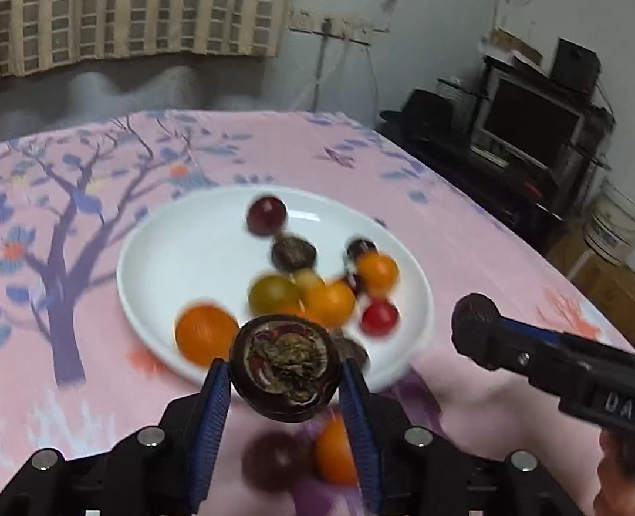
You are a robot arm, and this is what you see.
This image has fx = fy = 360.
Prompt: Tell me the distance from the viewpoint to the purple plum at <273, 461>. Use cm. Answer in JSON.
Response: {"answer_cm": 16.0}

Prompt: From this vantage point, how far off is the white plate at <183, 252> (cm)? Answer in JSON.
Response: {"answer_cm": 30.8}

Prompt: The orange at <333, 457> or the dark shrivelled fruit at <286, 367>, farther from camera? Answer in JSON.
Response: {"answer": "orange"}

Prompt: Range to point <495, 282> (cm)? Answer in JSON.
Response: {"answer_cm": 38.2}

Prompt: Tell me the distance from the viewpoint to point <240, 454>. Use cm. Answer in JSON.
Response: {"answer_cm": 18.5}

